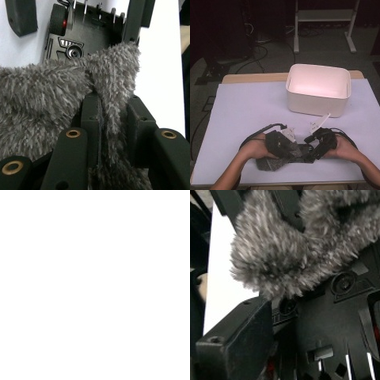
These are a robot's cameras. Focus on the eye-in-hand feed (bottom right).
(1) How far off is point [242, 267] from whoever took this picture? A rough figure will do. Don't use digits.
Solution: nine centimetres
(2) For this image, determine the depth of the car located at [352, 341]. A rough figure will do. Don't use digits.
Solution: seven centimetres
(3) Please determine how far apart point [293, 198] and the car located at [352, 341] are. A rough figure will do. Don't use digits.
Solution: six centimetres
(4) Depth of point [373, 346] from the viewer? A rough figure will do. Don't use digits.
Solution: eight centimetres
(5) quick q: point [293, 198] under 6.4 centimetres from the cam? Answer yes or no.
Solution: no
(6) Q: distance between point [302, 196] and point [364, 251]? A rough figure will do. Don't use digits.
Solution: three centimetres
